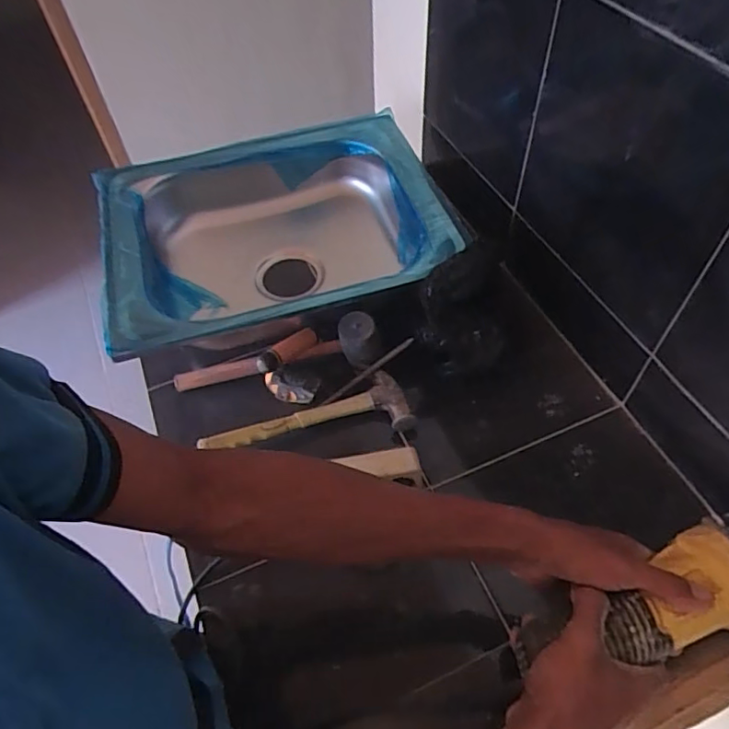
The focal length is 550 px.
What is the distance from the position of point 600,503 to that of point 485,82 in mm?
764

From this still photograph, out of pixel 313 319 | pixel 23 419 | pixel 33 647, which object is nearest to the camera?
pixel 33 647

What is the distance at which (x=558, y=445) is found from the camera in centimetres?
72.2

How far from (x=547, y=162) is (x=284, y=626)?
66.4 centimetres

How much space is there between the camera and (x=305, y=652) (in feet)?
1.953

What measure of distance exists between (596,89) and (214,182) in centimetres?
62.6

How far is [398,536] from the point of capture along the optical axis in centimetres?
41.0

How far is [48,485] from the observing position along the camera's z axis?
0.928 ft

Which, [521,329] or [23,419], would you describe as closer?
[23,419]

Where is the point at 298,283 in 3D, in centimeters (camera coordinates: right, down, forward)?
(-12.3, -15.2, 103.3)

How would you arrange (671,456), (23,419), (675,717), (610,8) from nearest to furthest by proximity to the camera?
1. (23,419)
2. (675,717)
3. (610,8)
4. (671,456)

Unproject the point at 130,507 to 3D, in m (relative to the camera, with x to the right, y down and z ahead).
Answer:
(-0.146, 0.089, 0.344)

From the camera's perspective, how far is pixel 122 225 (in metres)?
0.902

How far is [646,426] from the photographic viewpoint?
28.07 inches

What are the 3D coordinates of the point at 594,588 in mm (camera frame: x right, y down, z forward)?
(176, 171, 423)

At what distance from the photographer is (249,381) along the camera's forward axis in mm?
787

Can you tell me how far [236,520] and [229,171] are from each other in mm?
754

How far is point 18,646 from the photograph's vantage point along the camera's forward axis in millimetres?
241

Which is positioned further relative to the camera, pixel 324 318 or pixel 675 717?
pixel 324 318

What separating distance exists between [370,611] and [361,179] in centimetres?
72.8

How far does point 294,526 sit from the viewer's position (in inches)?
15.28

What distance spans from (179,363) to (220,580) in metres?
0.389

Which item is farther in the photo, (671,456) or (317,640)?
(671,456)
